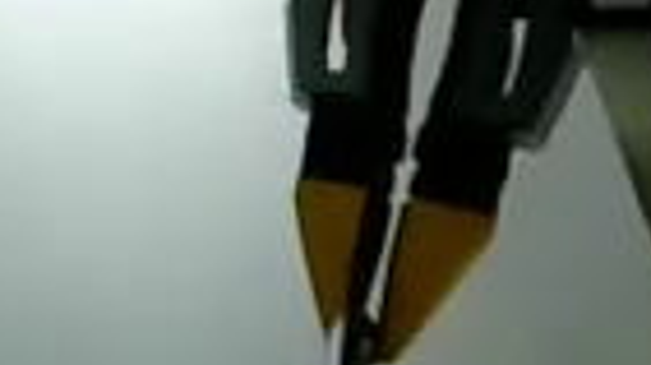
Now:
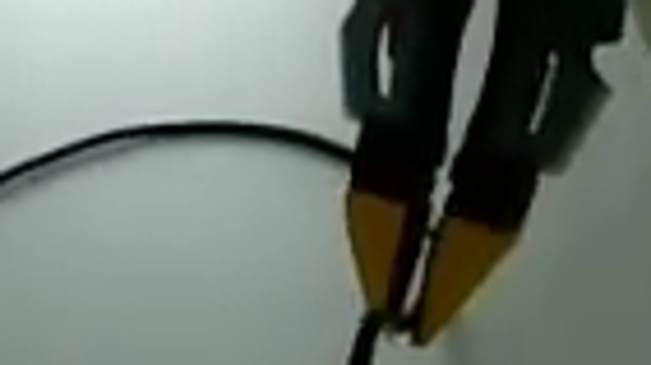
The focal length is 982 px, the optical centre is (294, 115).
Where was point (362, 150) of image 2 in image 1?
moved
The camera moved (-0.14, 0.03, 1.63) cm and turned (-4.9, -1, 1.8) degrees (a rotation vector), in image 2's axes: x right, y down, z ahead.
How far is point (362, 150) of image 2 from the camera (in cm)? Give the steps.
In image 1: it moved, so can't triangulate
Depth by eye ≈ 29.9 cm
